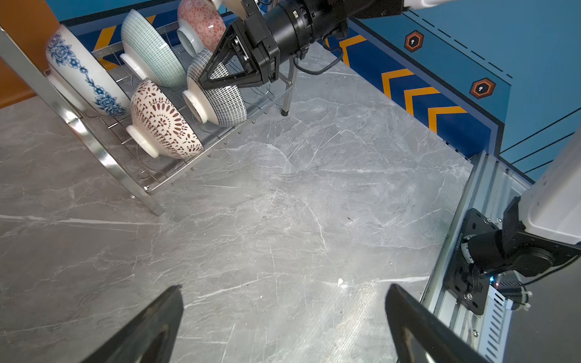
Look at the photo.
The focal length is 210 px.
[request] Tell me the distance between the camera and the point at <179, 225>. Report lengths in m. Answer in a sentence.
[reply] The point at <179, 225> appears at a camera distance of 0.322 metres.
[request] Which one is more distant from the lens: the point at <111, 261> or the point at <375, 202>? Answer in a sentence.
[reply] Measured from the camera, the farther of the point at <111, 261> and the point at <375, 202> is the point at <375, 202>.
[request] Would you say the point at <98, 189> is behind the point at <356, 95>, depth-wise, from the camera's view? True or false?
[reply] false
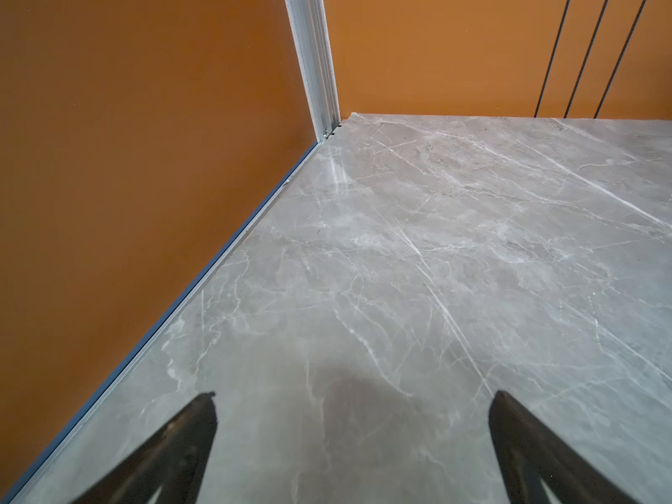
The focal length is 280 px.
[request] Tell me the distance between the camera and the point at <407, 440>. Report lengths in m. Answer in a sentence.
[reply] The point at <407, 440> appears at a camera distance of 0.164 metres.
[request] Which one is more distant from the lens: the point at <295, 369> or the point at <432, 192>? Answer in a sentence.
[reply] Measured from the camera, the farther of the point at <295, 369> and the point at <432, 192> is the point at <432, 192>.
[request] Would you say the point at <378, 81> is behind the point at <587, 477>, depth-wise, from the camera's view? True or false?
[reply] true
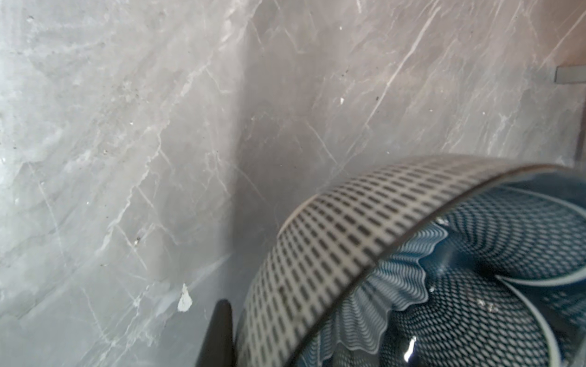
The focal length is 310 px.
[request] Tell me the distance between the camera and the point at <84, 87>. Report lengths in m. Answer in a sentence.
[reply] The point at <84, 87> appears at a camera distance of 0.112 metres.
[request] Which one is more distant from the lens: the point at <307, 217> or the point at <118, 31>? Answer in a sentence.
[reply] Measured from the camera, the farther of the point at <307, 217> and the point at <118, 31> is the point at <118, 31>.
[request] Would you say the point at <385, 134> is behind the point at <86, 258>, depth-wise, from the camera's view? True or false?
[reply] true
